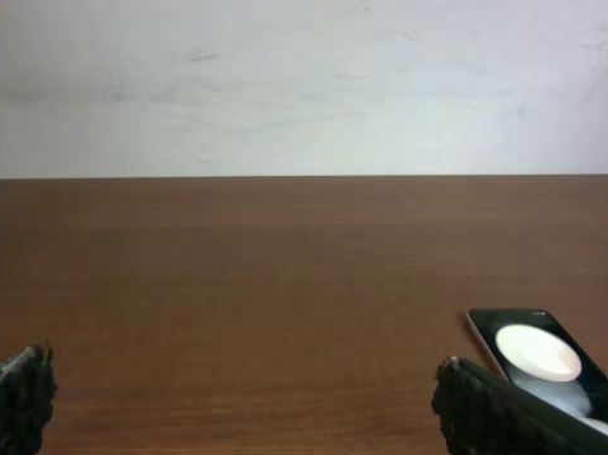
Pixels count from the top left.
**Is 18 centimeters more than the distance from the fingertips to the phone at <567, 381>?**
No

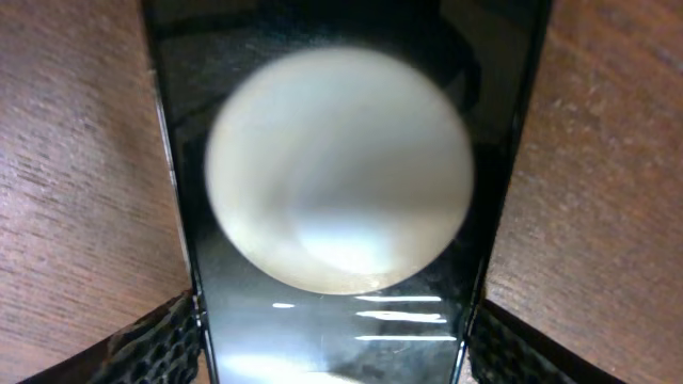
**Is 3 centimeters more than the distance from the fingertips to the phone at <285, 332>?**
Yes

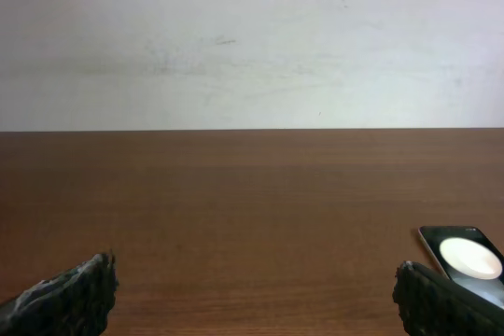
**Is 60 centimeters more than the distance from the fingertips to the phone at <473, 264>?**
Yes

